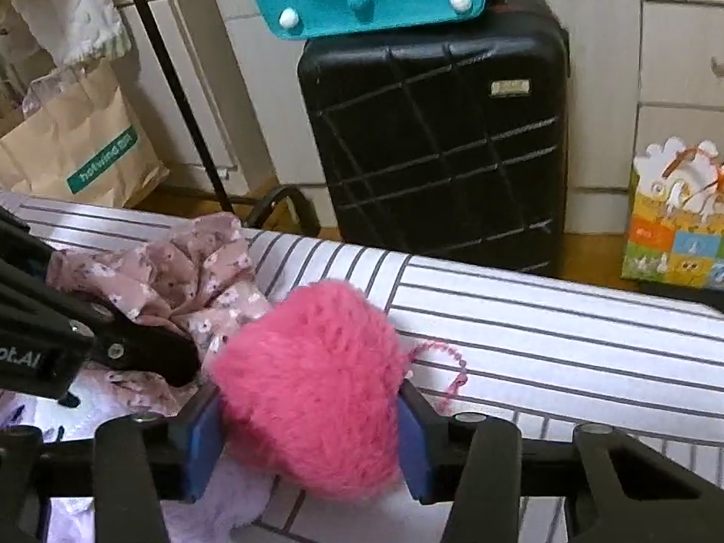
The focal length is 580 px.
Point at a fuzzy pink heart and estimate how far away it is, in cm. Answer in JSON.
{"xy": [313, 394], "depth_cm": 13.7}
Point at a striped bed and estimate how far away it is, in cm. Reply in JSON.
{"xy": [583, 348], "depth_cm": 17.3}
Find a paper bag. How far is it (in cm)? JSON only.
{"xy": [82, 155], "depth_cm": 104.3}
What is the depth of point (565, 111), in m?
0.650
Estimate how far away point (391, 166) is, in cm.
75.6
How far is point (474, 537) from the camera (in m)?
0.064
